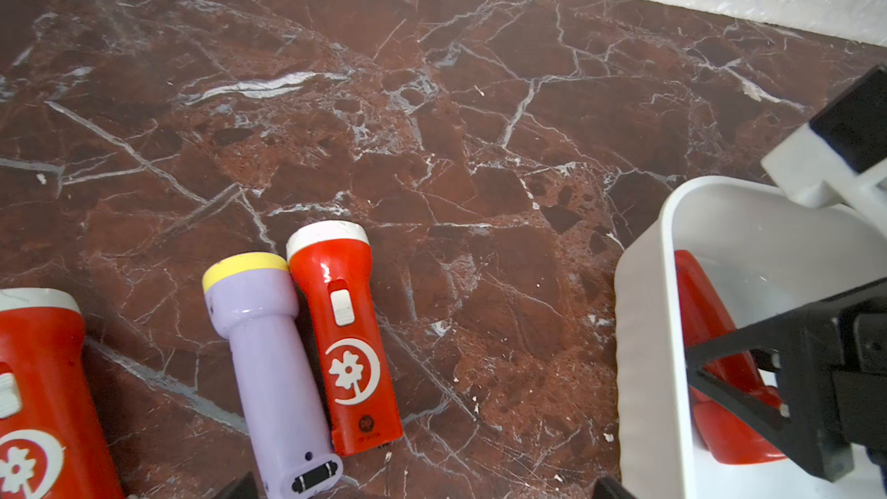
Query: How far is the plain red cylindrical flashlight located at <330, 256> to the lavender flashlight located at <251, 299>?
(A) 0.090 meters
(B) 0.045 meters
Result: B
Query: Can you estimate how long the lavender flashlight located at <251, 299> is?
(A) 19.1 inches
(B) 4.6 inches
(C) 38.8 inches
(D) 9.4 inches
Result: B
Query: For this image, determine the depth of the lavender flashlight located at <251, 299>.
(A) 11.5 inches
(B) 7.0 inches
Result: B
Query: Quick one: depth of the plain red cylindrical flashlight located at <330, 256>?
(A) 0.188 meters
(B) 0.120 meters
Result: A
